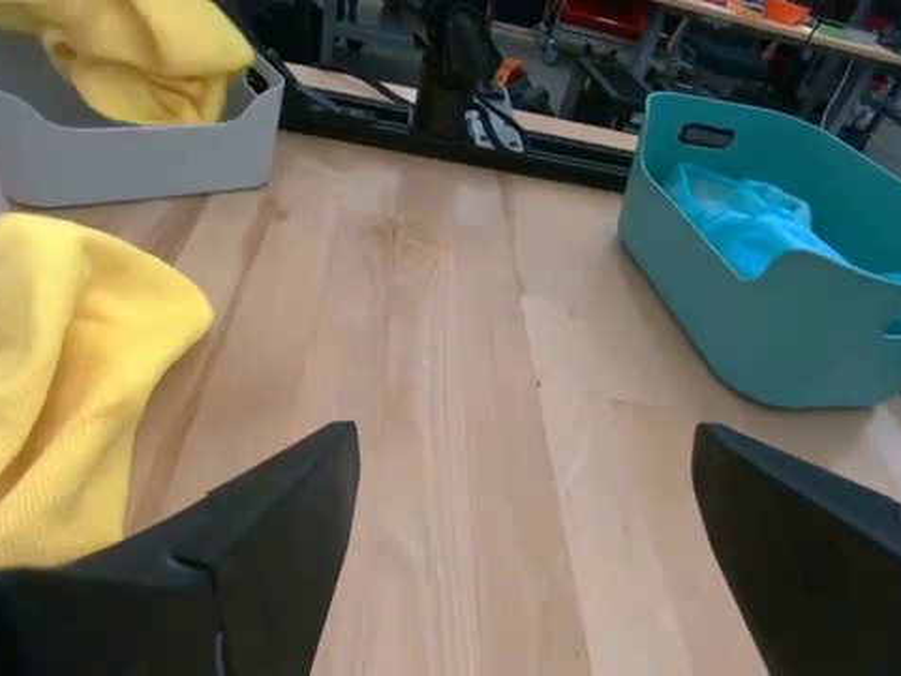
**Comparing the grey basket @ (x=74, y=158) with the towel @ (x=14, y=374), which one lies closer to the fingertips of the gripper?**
The towel

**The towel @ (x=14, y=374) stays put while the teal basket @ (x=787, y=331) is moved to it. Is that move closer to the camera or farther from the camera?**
Closer

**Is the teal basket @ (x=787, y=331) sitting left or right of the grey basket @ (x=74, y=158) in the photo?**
Right

